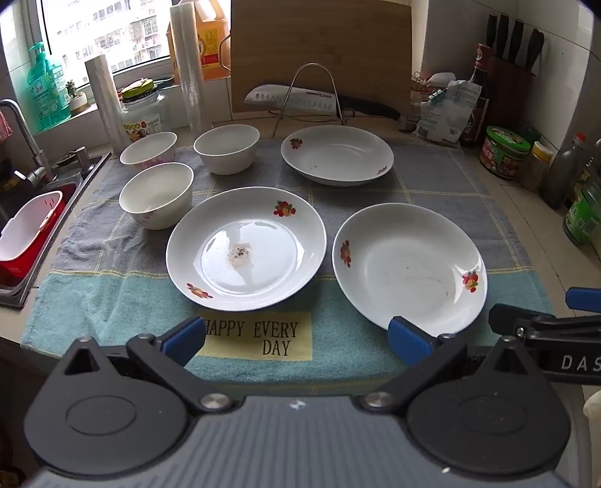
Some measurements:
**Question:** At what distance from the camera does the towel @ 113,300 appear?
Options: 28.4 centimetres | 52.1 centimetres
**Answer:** 28.4 centimetres

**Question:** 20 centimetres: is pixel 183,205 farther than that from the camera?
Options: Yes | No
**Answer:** Yes

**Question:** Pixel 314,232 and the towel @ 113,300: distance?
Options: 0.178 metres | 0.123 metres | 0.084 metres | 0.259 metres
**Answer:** 0.259 metres

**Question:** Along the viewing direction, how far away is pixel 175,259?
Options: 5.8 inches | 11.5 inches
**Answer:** 11.5 inches

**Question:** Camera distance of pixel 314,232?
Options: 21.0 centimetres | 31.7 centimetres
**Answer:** 31.7 centimetres

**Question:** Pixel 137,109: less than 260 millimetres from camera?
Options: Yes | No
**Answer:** No

